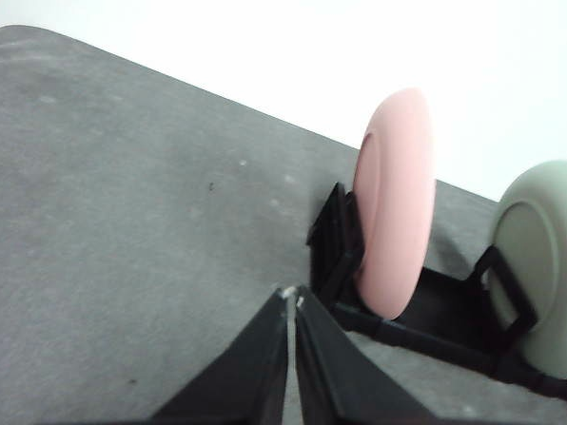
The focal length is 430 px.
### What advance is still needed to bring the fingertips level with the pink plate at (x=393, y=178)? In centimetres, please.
18.4 centimetres.

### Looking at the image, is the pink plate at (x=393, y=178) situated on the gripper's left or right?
Right.

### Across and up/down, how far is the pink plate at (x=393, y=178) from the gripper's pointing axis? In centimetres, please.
7.0 centimetres to the right, 2.3 centimetres down.

